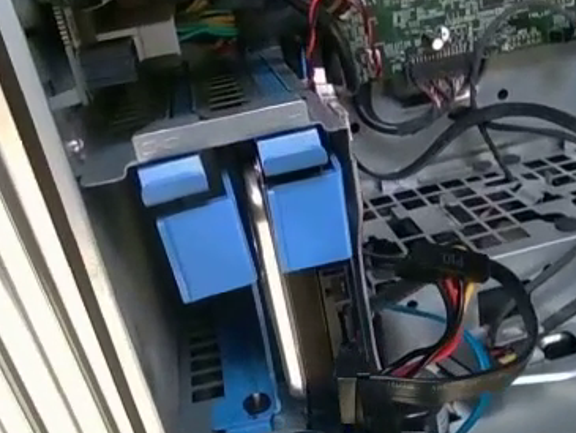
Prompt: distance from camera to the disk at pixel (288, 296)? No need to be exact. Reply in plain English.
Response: The picture puts the disk at pixel (288, 296) at a depth of 19 cm.

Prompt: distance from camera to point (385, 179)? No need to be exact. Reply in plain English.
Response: The picture puts point (385, 179) at a depth of 33 cm.

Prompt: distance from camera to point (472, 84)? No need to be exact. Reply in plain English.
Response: The picture puts point (472, 84) at a depth of 30 cm.

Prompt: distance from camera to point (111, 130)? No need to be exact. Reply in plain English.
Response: The picture puts point (111, 130) at a depth of 17 cm.

